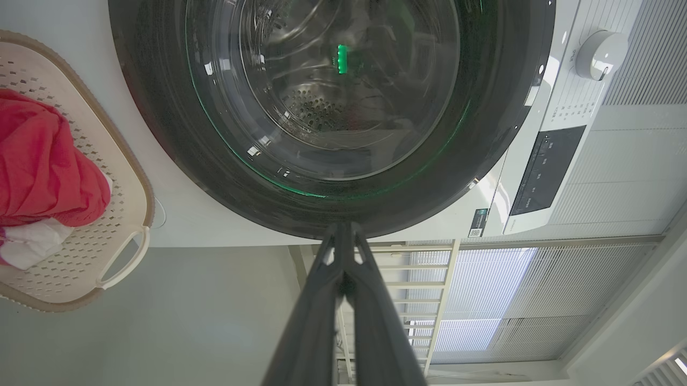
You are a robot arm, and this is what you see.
**distance from the spot at (370, 130) to the spot at (410, 131) in cm?**
The vector from the spot at (370, 130) to the spot at (410, 131) has a length of 6.4 centimetres.

**What is the distance between the camera and the spot at (229, 45) in cm?**
In camera coordinates, the spot at (229, 45) has a depth of 34.0 centimetres.

**Depth difference? the spot at (370, 130) vs. the spot at (468, 117). Use cm.**
The depth of the spot at (370, 130) minus the depth of the spot at (468, 117) comes out to 7.8 centimetres.

**Of the two, the spot at (205, 35) and the spot at (400, 94), which one is farther back?**
Of the pair the spot at (205, 35) and the spot at (400, 94), the one farther out is the spot at (400, 94).

**Along the viewing direction, how far away is the spot at (446, 14) in cm?**
The spot at (446, 14) is at a depth of 30.3 centimetres.

**I'd like the distance from the camera to the spot at (410, 131). Use cm.**
The spot at (410, 131) sits 40.5 centimetres from the camera.

**Can you estimate how far the spot at (400, 94) is from the spot at (229, 45) in cm?**
In the real scene, the spot at (229, 45) and the spot at (400, 94) are separated by 24.7 centimetres, point to point.

